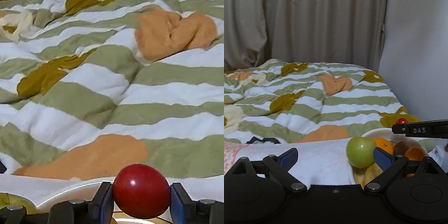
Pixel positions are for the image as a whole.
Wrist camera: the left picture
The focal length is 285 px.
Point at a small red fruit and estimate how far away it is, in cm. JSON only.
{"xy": [141, 196], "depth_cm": 12.8}
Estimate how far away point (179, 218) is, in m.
0.108
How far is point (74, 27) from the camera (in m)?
0.834
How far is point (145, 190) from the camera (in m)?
0.129
